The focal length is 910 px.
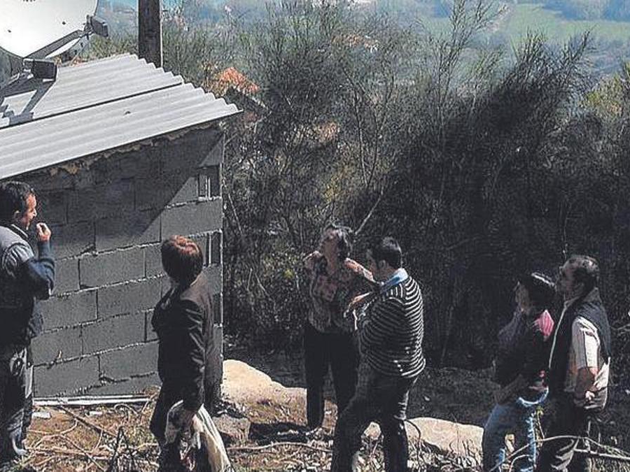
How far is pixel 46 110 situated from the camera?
722 cm

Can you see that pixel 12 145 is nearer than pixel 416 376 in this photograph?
No

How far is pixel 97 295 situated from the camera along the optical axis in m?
6.90

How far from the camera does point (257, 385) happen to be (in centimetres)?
842

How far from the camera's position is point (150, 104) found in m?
7.38

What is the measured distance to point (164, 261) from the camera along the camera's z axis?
14.2ft

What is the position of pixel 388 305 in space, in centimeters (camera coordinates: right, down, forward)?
(40, 37, 496)

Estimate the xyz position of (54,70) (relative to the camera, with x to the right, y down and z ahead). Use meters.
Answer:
(-2.22, -1.41, 7.71)

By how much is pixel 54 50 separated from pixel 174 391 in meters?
4.36

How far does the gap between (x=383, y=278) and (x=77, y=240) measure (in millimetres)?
2691

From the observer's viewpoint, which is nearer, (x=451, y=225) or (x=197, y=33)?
(x=451, y=225)

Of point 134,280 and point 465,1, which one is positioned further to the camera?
point 465,1

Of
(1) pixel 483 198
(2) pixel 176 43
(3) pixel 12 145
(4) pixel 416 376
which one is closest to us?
(4) pixel 416 376

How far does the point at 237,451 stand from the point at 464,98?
305 inches

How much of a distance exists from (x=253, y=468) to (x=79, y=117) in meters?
3.10

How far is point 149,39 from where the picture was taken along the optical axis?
11.4m

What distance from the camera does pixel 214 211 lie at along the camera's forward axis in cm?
742

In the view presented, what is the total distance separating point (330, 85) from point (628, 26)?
23.0 metres

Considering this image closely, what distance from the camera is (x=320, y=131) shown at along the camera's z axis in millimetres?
12809

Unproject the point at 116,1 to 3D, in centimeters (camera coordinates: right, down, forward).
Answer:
(-353, -418, 1610)

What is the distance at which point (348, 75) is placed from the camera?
12636 mm

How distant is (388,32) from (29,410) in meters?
9.50

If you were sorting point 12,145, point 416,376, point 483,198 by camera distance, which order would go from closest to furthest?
point 416,376 < point 12,145 < point 483,198
